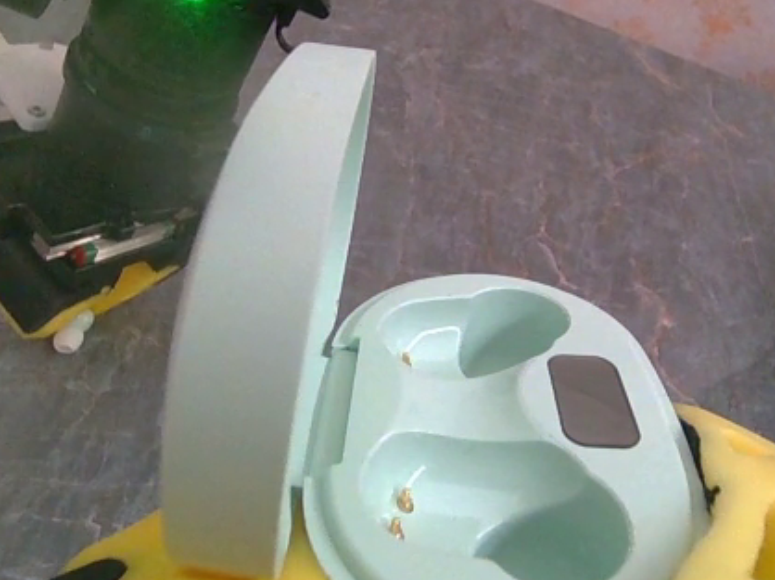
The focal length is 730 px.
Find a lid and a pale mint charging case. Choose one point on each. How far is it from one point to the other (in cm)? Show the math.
Lid: pixel (264, 327), depth ≈ 5.5 cm
Pale mint charging case: pixel (514, 484), depth ≈ 7.2 cm
Offset across the image ≈ 2.7 cm
Depth offset = 7.2 - 5.5 = 1.7 cm
Total distance = √(offset across the image² + depth offset²) = √(2.7² + 1.7²) = 3.2 cm
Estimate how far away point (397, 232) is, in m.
0.433
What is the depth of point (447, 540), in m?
0.068
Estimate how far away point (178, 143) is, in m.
0.260
